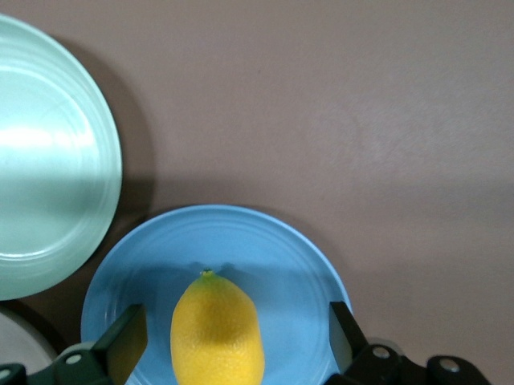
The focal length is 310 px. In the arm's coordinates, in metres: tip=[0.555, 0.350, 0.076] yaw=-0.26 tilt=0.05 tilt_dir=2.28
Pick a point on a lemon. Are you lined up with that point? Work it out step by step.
Lemon: pixel (217, 330)
Going straight down, the gripper lands at: (247, 266)
Offset right in the image ≈ -0.015 m
Offset up in the image ≈ -0.023 m
Image right, in the arm's axes = (cos(yaw), sin(yaw)) = (cos(-0.26), sin(-0.26)) = (0.966, -0.257)
Image up, in the arm's axes = (-sin(yaw), cos(yaw)) = (0.257, 0.966)
Move = offset right * image right + offset up * image up = -0.015 * (0.966, -0.257) + (-0.023) * (0.257, 0.966) = (-0.020, -0.018) m
Goal = tip + move = (0.555, 0.350) + (-0.020, -0.018) = (0.535, 0.332) m
Distance to move = sqrt((-0.020)^2 + (-0.018)^2) = 0.027 m
Lined up (within 0.02 m)? 0.027 >= 0.02, so no
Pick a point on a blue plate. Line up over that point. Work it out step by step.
Blue plate: pixel (265, 241)
Going straight down, the gripper lands at: (247, 266)
Offset right in the image ≈ 0.013 m
Offset up in the image ≈ 0.020 m
Image right, in the arm's axes = (cos(yaw), sin(yaw)) = (cos(-0.26), sin(-0.26)) = (0.966, -0.257)
Image up, in the arm's axes = (-sin(yaw), cos(yaw)) = (0.257, 0.966)
Move = offset right * image right + offset up * image up = 0.013 * (0.966, -0.257) + 0.020 * (0.257, 0.966) = (0.018, 0.016) m
Goal = tip + move = (0.555, 0.350) + (0.018, 0.016) = (0.573, 0.366) m
Distance to move = sqrt(0.018^2 + 0.016^2) = 0.024 m
Lined up already (within 0.02 m)? 0.024 >= 0.02, so no
